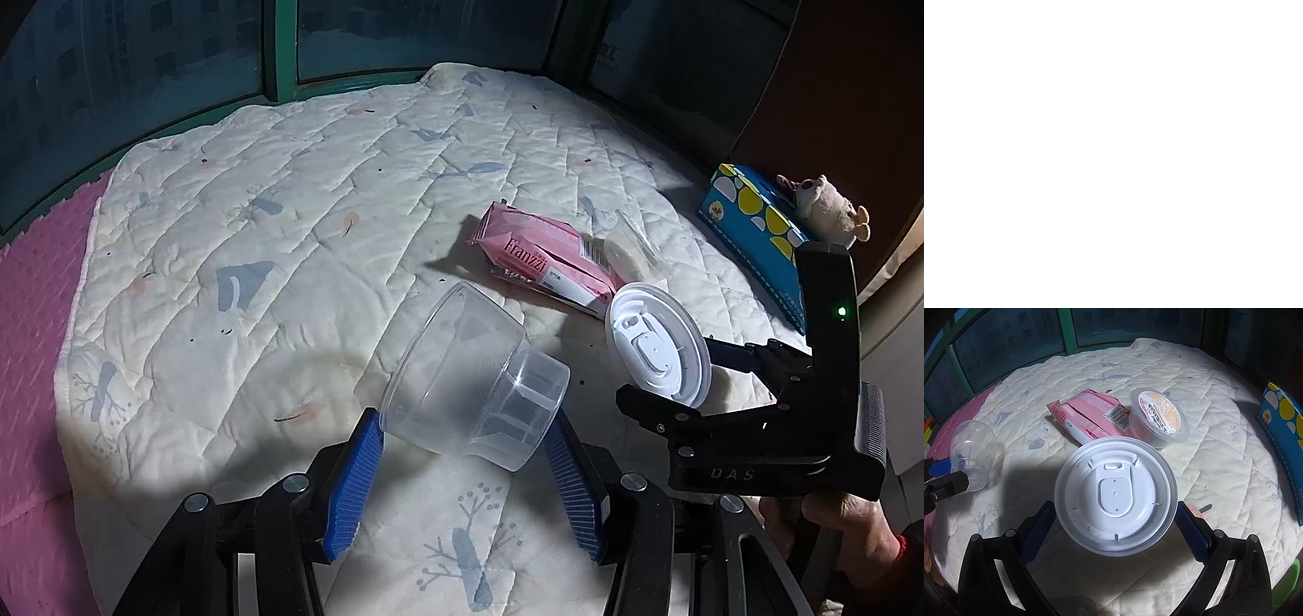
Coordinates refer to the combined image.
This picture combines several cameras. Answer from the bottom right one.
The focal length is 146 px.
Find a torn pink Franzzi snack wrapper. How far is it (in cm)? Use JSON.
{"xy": [1089, 417], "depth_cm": 15.4}
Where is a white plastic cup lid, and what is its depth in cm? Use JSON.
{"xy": [1116, 495], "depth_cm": 11.6}
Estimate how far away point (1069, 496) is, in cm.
11.1
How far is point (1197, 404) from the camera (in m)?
0.193
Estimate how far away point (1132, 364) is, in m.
0.301
